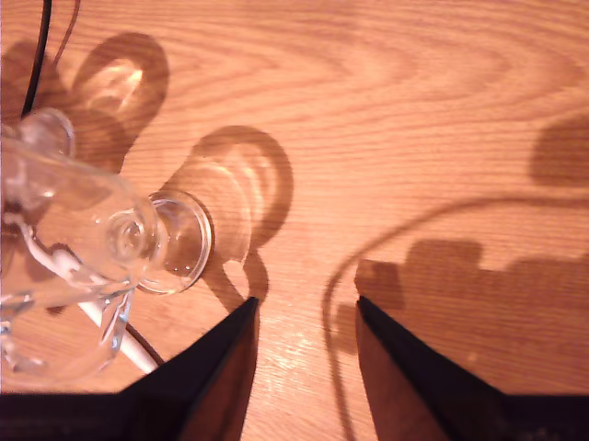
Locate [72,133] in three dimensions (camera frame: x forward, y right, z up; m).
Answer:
(0.254, -0.137, 0.053)

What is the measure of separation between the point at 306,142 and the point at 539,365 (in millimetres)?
137

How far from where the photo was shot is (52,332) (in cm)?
24.0

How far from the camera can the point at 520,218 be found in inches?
6.78

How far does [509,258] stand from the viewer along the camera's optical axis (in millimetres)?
171

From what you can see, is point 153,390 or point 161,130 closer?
point 153,390

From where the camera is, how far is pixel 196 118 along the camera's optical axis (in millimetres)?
228

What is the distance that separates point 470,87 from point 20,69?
0.276 meters

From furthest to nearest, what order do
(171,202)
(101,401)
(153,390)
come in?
(171,202) > (153,390) > (101,401)

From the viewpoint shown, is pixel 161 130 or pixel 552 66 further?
pixel 161 130

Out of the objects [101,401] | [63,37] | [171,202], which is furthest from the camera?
[63,37]

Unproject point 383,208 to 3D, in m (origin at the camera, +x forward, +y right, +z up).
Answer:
(0.190, 0.038, 0.006)

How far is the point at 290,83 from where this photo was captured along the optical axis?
0.698 feet

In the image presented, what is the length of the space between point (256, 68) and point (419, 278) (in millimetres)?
135

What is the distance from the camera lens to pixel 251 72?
0.221m

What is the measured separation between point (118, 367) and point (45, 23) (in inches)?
8.74

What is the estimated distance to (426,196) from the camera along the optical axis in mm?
185

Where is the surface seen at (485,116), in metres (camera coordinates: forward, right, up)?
(0.181, 0.080, 0.045)

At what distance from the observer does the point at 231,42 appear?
8.93 inches

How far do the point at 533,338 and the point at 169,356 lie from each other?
168 mm

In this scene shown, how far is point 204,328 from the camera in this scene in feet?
0.693

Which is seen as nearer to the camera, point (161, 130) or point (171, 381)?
point (171, 381)

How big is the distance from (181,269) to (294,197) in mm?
71
